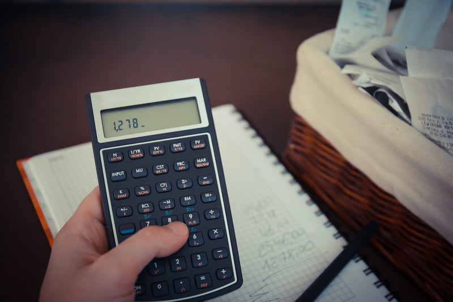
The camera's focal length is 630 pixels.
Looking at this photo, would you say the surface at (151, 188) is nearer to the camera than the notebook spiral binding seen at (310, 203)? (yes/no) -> yes
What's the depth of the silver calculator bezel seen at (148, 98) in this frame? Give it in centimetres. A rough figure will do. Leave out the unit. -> 43
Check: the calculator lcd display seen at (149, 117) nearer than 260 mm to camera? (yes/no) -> no
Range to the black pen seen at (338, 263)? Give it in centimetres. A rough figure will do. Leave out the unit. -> 45
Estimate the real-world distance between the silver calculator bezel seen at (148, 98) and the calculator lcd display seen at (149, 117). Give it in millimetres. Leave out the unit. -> 12
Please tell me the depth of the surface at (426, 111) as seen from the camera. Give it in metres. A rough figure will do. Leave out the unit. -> 0.43
